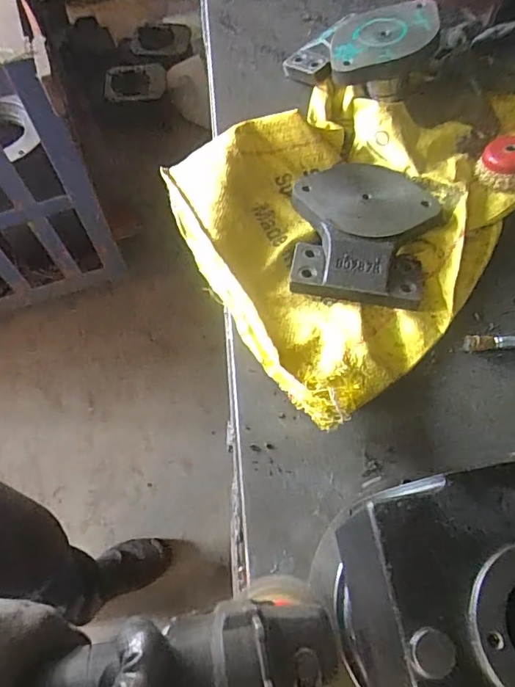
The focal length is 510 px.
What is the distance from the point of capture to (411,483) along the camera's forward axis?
320mm

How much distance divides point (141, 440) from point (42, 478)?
9.33 inches

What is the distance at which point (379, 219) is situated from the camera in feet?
1.859

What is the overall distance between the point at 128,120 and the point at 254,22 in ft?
2.852

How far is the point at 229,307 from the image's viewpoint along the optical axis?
55.4cm

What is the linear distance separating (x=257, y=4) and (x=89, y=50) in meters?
0.945

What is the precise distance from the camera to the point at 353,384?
19.85 inches

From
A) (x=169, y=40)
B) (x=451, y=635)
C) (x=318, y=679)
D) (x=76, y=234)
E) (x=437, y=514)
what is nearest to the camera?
(x=451, y=635)

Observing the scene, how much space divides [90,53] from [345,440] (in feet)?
4.924

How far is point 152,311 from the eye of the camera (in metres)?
1.299

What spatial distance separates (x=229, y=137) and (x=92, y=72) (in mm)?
1143

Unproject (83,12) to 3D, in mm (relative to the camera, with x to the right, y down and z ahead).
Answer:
(-555, -1056, 1634)

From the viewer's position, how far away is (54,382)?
1.276 m

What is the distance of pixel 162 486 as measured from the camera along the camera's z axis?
3.803 ft

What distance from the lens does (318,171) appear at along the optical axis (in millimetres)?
628

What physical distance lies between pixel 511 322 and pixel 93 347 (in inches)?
39.43

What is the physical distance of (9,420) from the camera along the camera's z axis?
1249mm

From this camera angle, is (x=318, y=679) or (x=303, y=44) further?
(x=303, y=44)

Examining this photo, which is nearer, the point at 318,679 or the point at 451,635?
the point at 451,635

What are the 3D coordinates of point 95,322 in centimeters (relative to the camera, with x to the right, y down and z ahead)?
(-40.8, -5.3, 128.8)

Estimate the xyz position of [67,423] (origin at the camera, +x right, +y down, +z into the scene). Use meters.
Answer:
(-0.462, 0.194, 1.248)

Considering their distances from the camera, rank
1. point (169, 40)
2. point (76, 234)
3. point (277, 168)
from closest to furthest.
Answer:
1. point (277, 168)
2. point (76, 234)
3. point (169, 40)

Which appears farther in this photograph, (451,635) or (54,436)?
(54,436)
